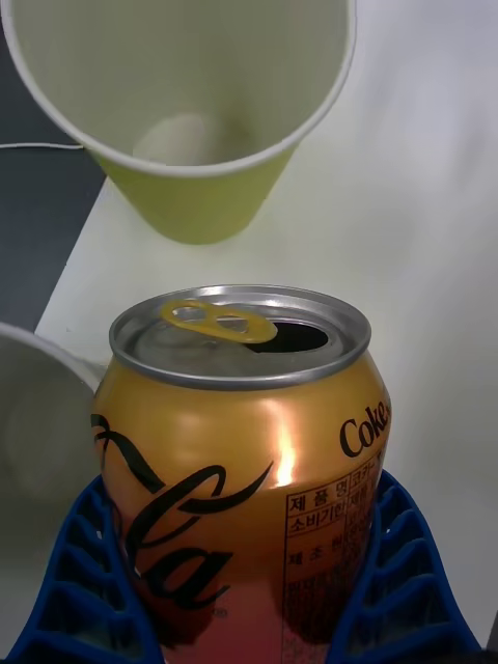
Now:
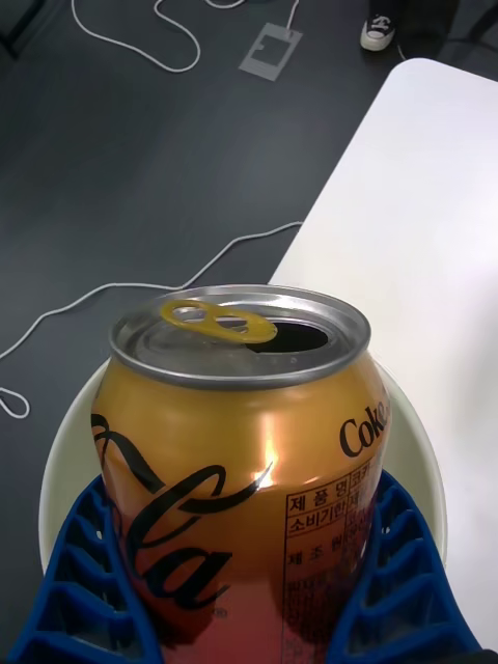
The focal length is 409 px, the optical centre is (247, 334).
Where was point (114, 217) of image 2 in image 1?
out of view
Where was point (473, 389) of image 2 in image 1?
[369, 108]
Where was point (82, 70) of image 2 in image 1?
out of view
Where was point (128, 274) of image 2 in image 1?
[18, 135]
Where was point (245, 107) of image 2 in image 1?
out of view
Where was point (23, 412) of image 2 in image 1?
out of view
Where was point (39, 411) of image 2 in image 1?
out of view
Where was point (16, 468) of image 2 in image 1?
out of view
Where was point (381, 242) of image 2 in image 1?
out of view
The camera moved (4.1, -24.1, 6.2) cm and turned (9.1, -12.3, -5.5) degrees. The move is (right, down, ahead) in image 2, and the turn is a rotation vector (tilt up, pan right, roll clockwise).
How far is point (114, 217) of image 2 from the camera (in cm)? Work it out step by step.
In image 1: out of view, so can't triangulate
Estimated depth ≈ 141.9 cm
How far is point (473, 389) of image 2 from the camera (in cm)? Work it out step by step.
In image 1: (369, 108)
Lens distortion: small
Corrected for the turn = (369, 108) rotated by (-9.1, 12.3, 5.5) degrees = (479, 187)
Shift in y = 187 − 389 = -202 px
Pixels from centre = 187 − 334 = -147 px
Depth = (focal length × move down − pixels from centre × move ahead) / shift = (409 × (-24.1) − (-147) × 6.2) / (-202) = (-9856.9 − (-911.4)) / (-202) = -8945.5 / (-202) = 44.3 cm
